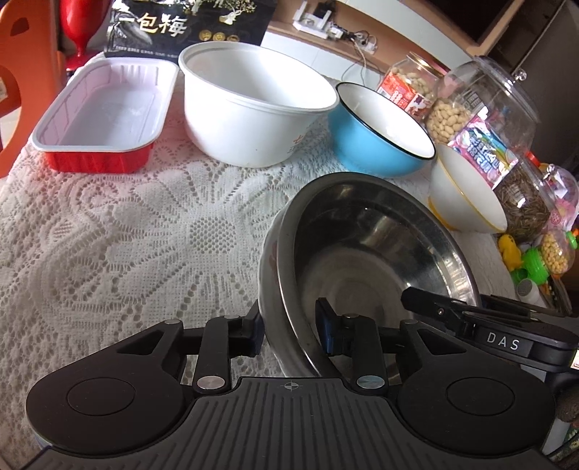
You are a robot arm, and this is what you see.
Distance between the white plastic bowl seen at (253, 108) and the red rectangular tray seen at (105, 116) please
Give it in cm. around 17.3 cm
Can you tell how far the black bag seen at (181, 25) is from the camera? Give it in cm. around 25.4 cm
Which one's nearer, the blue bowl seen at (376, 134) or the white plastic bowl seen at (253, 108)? the white plastic bowl
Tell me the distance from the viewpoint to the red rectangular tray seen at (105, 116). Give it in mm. around 209 mm
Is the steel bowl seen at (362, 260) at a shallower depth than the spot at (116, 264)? no
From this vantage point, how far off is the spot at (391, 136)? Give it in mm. around 332 mm
